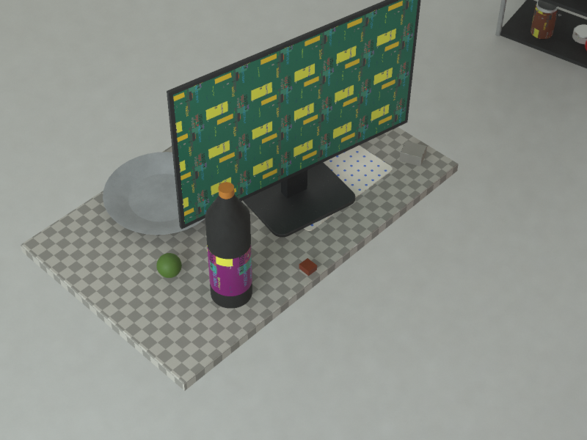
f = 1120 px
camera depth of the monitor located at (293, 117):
7.7 ft
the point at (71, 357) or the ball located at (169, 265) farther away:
the point at (71, 357)
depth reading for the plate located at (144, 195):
8.4 ft
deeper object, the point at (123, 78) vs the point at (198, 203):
the point at (123, 78)
